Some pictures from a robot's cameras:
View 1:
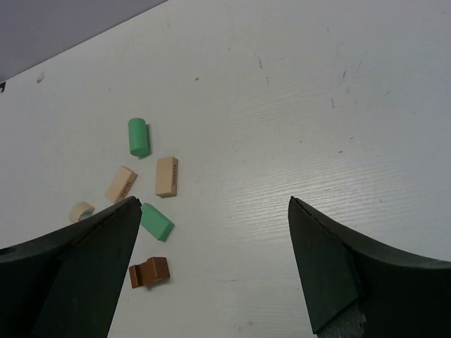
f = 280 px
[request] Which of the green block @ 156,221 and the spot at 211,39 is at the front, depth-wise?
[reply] The green block @ 156,221.
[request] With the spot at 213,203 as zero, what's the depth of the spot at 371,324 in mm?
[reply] -322 mm.
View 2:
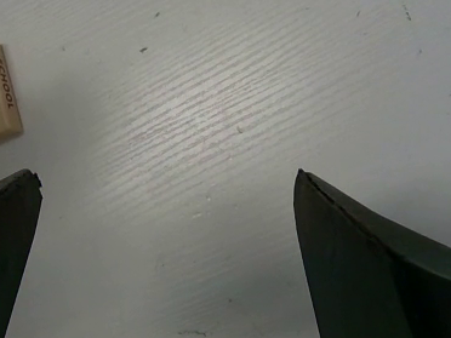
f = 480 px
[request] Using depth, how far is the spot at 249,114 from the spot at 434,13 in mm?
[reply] 108 mm.
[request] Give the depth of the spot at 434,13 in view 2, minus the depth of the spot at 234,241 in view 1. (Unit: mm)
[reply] -117 mm.
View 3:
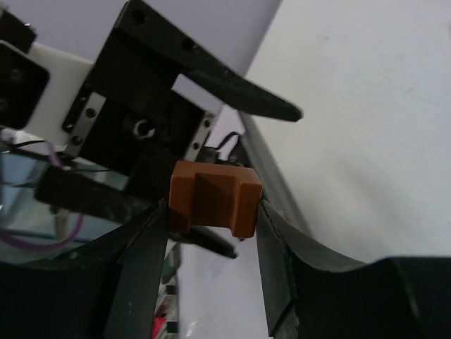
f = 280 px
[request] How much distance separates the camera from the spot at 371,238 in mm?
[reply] 295 mm.
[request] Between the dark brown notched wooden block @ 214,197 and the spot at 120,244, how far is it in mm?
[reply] 65 mm.
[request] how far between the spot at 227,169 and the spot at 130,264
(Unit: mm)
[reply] 81 mm.
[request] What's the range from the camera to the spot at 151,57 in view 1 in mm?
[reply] 531 mm.
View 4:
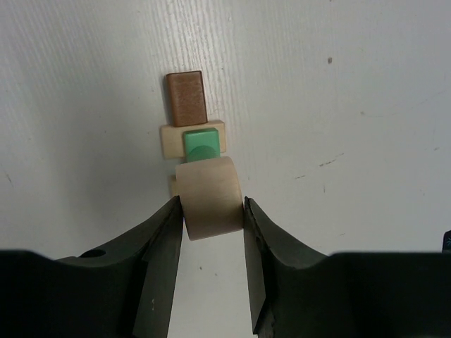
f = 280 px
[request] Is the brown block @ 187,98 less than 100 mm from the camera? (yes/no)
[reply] No.
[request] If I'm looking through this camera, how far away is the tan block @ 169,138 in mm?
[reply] 253 mm.
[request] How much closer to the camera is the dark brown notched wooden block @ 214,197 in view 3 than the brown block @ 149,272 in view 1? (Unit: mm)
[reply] 232 mm.
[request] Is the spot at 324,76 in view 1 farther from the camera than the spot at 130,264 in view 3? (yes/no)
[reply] Yes.
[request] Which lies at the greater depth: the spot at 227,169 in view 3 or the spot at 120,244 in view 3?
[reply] The spot at 227,169 in view 3.
